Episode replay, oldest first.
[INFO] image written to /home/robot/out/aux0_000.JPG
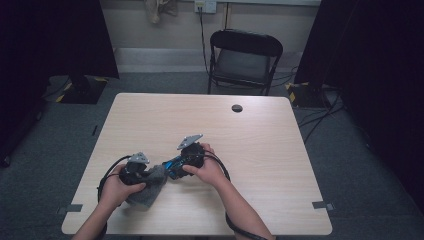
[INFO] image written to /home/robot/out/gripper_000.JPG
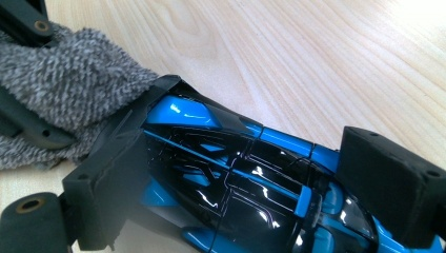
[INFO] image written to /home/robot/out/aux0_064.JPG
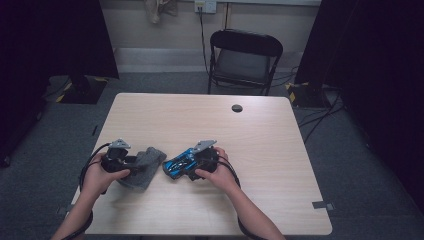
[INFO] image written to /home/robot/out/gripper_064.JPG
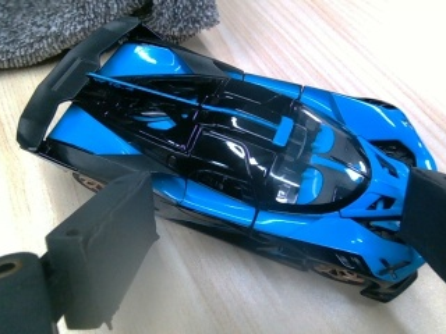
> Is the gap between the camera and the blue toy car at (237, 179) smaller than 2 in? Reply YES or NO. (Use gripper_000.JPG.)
NO.
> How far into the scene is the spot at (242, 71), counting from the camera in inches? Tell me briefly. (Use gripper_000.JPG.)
Around 6.3 in.
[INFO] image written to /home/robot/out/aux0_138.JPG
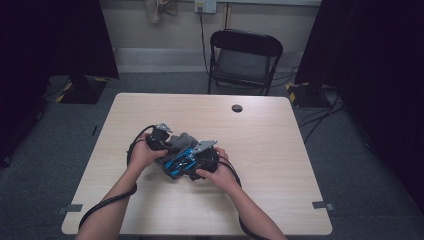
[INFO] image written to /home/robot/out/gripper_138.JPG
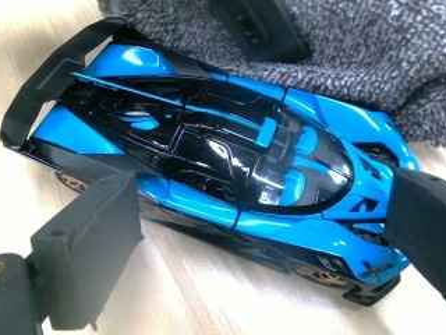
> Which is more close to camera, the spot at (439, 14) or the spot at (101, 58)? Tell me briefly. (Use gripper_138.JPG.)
Going with the spot at (439, 14).
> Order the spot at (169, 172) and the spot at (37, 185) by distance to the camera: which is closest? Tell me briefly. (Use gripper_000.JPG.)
That's the spot at (169, 172).
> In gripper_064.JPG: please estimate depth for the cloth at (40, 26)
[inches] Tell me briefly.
Roughly 6.7 in.
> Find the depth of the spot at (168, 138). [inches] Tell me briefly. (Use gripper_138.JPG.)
Maybe 4.0 in.
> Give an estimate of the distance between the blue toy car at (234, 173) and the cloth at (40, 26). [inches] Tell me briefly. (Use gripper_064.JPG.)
Straight line: 5.8 in.
